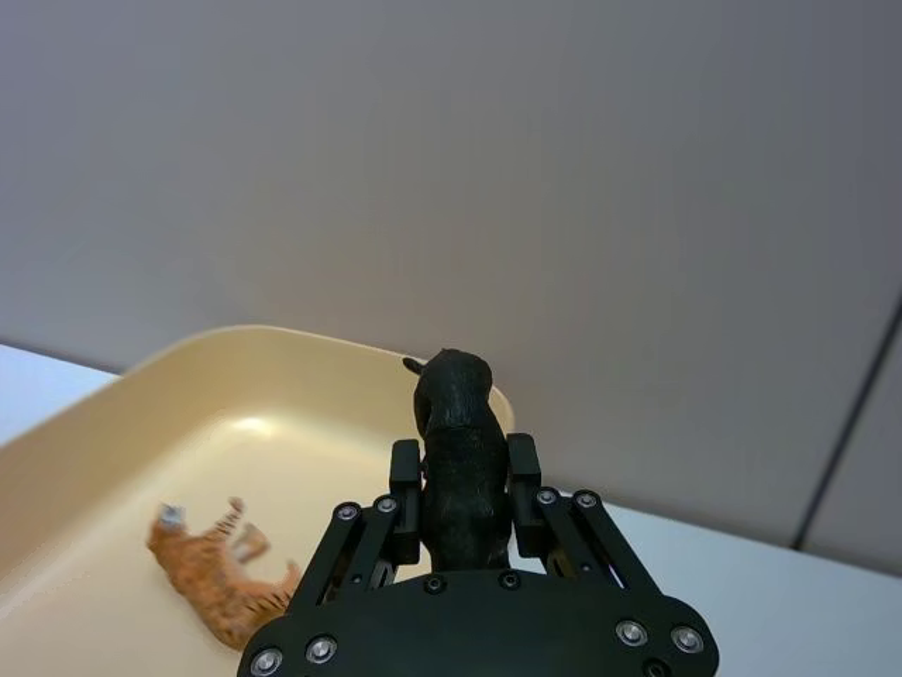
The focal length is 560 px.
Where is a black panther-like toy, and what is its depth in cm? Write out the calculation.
Pixel: (460, 453)
Edge pixels: (423, 463), (507, 455)
Size in pixels = sqrt((507 - 423)^2 + (463 - 455)^2) = 84 px
Physical size: about 2.4 cm
Depth = focal length * physical size / size in pixels = 560 * 2.4 / 84 = 16.0 cm
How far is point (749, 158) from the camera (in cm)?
23.7
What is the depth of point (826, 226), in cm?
23.9
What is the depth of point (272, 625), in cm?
10.7
